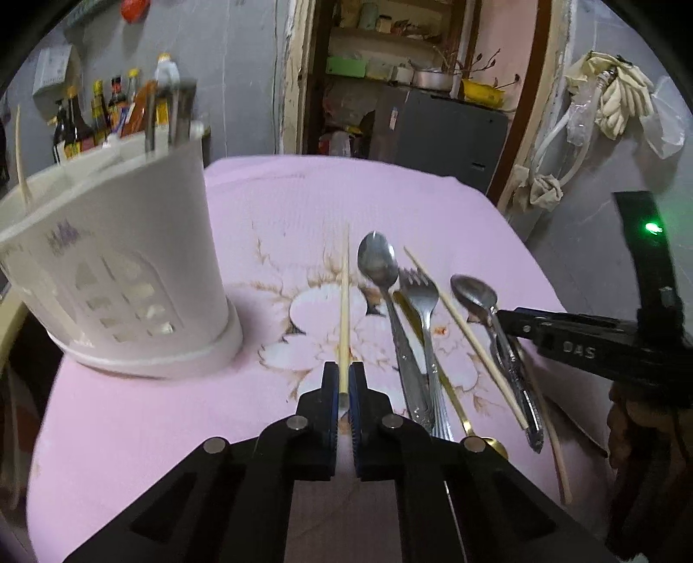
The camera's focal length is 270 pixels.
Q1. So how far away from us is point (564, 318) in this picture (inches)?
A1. 6.3 inches

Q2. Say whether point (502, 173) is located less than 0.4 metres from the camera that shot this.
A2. no

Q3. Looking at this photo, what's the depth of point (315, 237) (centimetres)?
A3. 23.7 centimetres

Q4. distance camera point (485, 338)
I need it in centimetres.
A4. 18.6 centimetres

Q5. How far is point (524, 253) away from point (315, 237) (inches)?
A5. 10.6 inches

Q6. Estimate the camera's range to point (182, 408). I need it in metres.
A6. 0.126 metres

